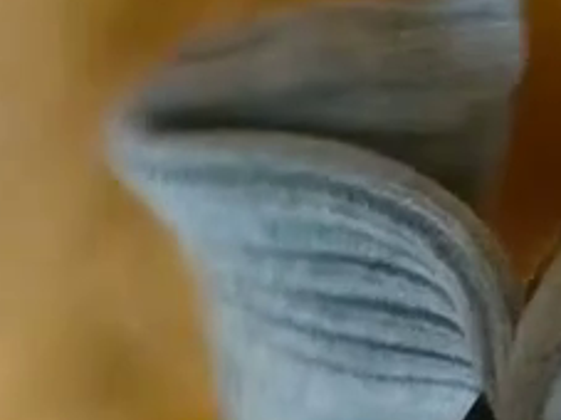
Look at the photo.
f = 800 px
Input: Farther one, the spot at pixel x=391, y=80 or the spot at pixel x=16, y=339?
Output: The spot at pixel x=16, y=339.
Input: Any idea how far the spot at pixel x=391, y=80 is from the spot at pixel x=337, y=238? In centimeters, please.
Output: Around 2.3 centimeters.
Input: distance from camera to the spot at pixel x=460, y=265? In centimeters, please.
Output: Around 10.1 centimeters.
Input: What is the depth value of the spot at pixel x=337, y=238? In centimeters, please.
Output: Around 11.3 centimeters.
Input: 10 centimeters: is the spot at pixel x=75, y=23 farther than that from the camera? (yes/no)
Output: Yes.
Input: Are the camera and the spot at pixel x=265, y=114 less than 20 centimeters apart? (yes/no)
Output: Yes.
Input: Tell me the distance between the camera and the spot at pixel x=156, y=92. In centimeters, please.
Output: Around 11.9 centimeters.
